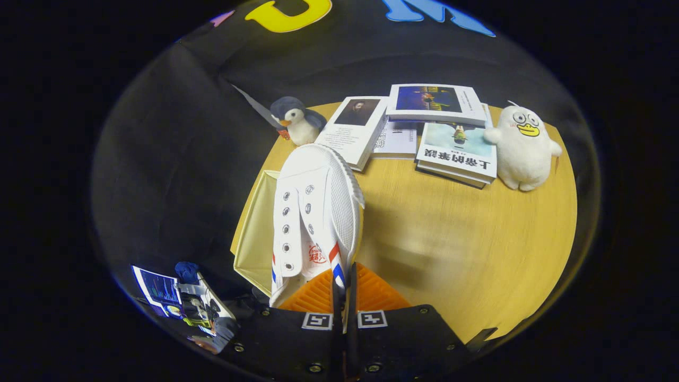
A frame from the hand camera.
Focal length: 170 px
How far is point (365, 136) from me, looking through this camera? 41.8 centimeters, roughly.
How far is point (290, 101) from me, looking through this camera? 40.8 centimeters, roughly.
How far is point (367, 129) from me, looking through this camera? 42.3 centimeters, roughly.
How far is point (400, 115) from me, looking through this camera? 36.3 centimeters, roughly.
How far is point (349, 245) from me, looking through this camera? 12.3 centimeters, roughly.
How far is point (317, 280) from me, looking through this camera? 10.9 centimeters, roughly.
